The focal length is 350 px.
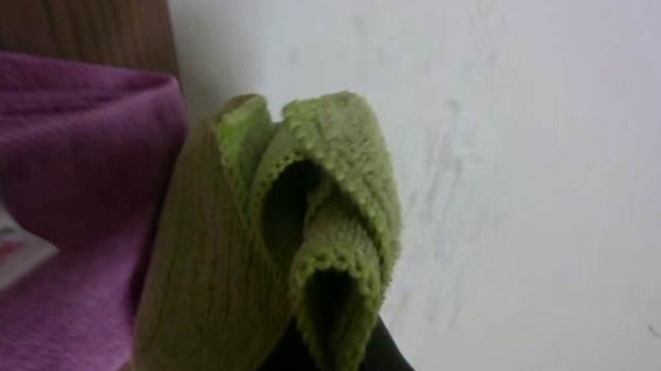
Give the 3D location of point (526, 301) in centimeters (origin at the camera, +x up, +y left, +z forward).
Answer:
(-8.2, -13.9, 24.1)

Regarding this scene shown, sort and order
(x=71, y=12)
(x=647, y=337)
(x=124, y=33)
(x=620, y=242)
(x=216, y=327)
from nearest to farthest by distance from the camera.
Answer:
(x=216, y=327), (x=71, y=12), (x=124, y=33), (x=620, y=242), (x=647, y=337)

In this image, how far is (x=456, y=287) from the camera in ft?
0.828

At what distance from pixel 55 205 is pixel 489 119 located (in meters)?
0.196

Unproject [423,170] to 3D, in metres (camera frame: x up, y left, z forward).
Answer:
(0.010, -0.058, 0.213)

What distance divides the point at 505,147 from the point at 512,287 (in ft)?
0.354

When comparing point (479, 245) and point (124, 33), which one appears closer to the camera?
point (124, 33)

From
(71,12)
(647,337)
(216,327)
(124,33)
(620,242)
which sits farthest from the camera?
(647,337)

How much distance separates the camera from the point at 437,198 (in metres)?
0.220

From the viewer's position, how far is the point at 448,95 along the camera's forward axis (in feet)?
0.614

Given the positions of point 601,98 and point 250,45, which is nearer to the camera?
point 601,98

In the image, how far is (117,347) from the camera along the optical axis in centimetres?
13.8

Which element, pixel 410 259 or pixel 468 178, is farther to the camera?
pixel 410 259

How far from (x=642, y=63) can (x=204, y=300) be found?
8.31 inches

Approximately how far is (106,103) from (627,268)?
0.290m

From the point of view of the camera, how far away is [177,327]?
0.110 metres

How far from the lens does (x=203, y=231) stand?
0.111 m

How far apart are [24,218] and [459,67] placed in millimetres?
190

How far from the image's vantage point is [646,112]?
0.542 ft

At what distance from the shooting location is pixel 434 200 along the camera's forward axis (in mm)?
222

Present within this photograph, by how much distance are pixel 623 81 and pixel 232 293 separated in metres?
0.197

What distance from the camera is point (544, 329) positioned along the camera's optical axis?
249mm

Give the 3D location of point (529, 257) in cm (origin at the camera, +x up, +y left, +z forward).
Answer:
(-4.7, -13.1, 22.3)
